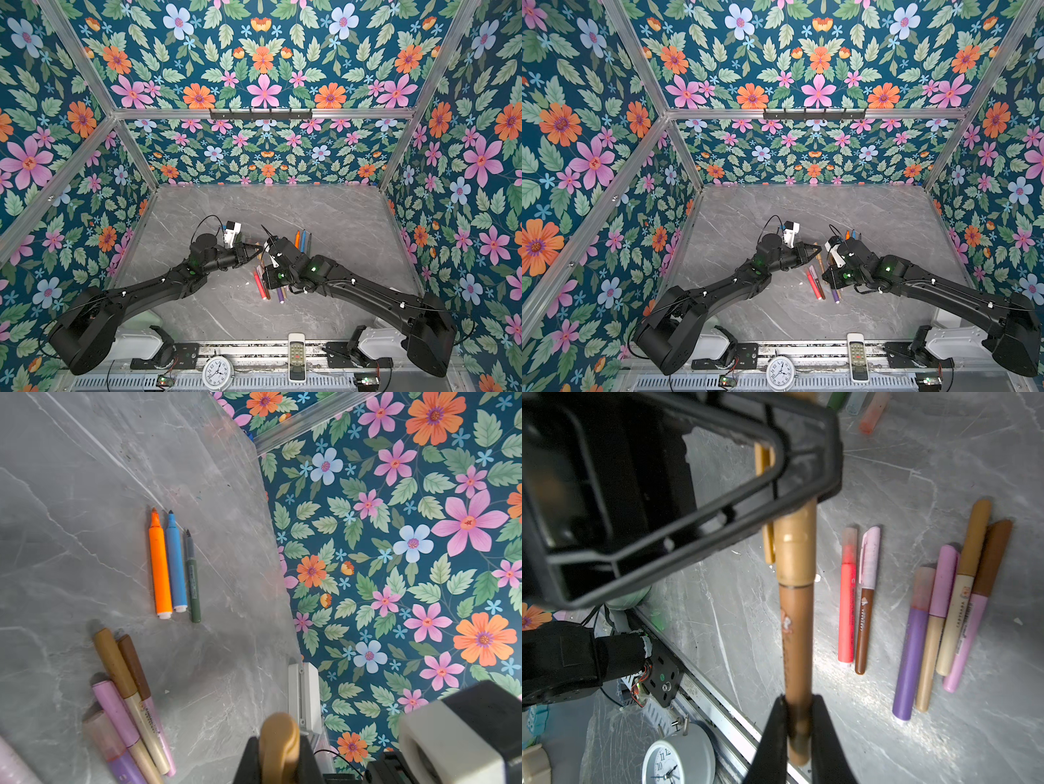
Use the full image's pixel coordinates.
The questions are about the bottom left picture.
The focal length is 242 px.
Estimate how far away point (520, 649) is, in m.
0.556
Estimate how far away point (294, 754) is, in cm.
7.6
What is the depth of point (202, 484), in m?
0.402
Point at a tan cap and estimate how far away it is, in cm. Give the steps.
Location: (277, 731)
Edges: (261, 769), (296, 769)
Size in the image = 296 - 261 = 35 px
Physical size: about 1.1 cm
Depth = focal length * physical size / size in the image = 242 * 1.1 / 35 = 7.6 cm
